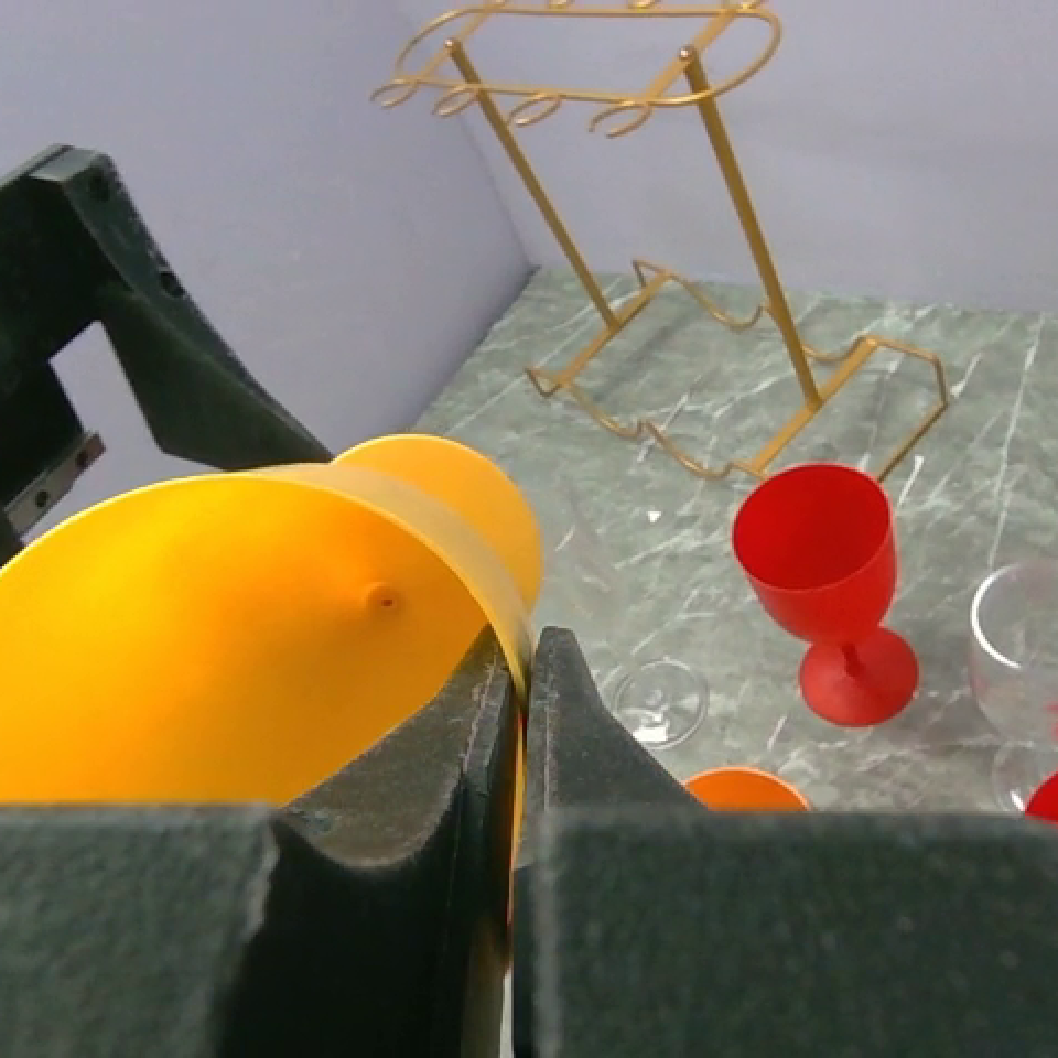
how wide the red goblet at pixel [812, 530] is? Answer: 6.9 centimeters
